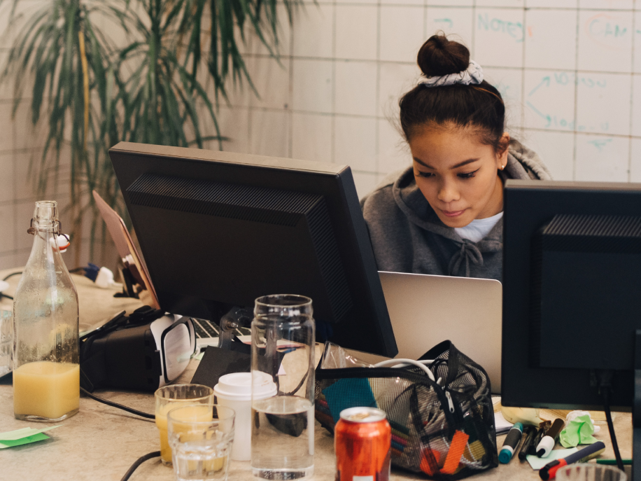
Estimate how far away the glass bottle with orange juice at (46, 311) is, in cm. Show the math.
Edge pixels: (46, 200), (46, 421)
Real size: about 35.8 cm
Size in the image = 421 - 200 = 221 px
Focal length: about 920 px
Depth = focal length * real size / size in the image = 920 * 35.8 / 221 = 149.0 cm
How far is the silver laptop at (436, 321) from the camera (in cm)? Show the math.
Edge pixels: (382, 291), (502, 291)
Real size: about 19.6 cm
Size in the image = 502 - 382 = 120 px
Depth = focal length * real size / size in the image = 920 * 19.6 / 120 = 150.3 cm
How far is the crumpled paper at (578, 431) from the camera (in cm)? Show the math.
Edge pixels: (562, 429), (598, 429)
Real size: about 5.5 cm
Size in the image = 598 - 562 = 36 px
Depth = focal length * real size / size in the image = 920 * 5.5 / 36 = 140.6 cm
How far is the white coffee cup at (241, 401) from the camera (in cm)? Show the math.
Edge pixels: (245, 372), (245, 460)
Real size: about 12.6 cm
Size in the image = 460 - 372 = 88 px
Depth = focal length * real size / size in the image = 920 * 12.6 / 88 = 131.7 cm
